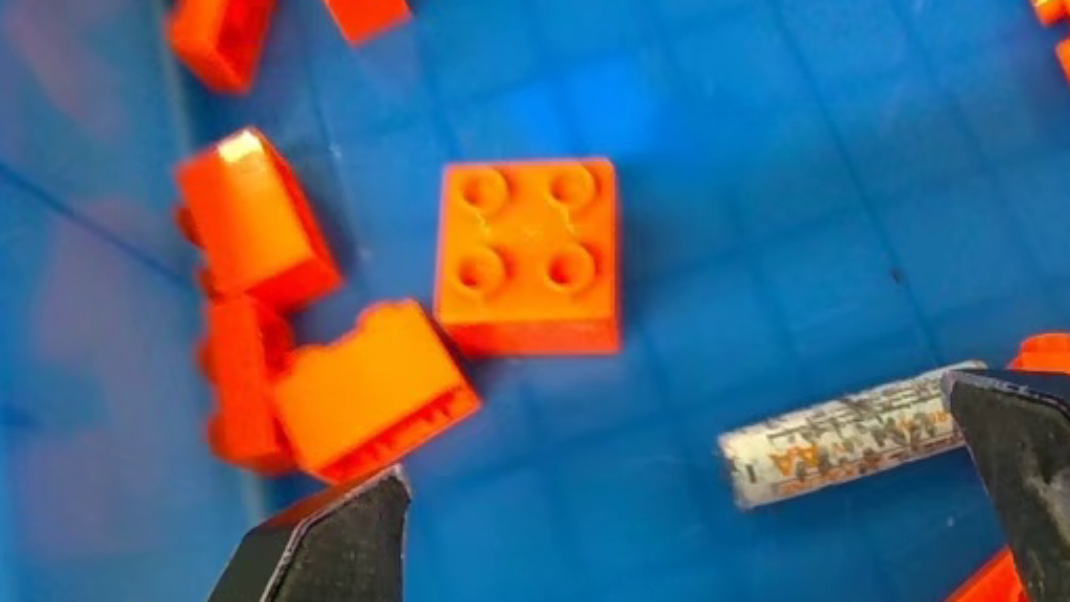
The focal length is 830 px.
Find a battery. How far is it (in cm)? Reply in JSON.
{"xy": [852, 433], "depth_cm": 13.9}
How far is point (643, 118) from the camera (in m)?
0.172
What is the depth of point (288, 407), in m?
0.145
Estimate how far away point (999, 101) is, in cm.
16.4
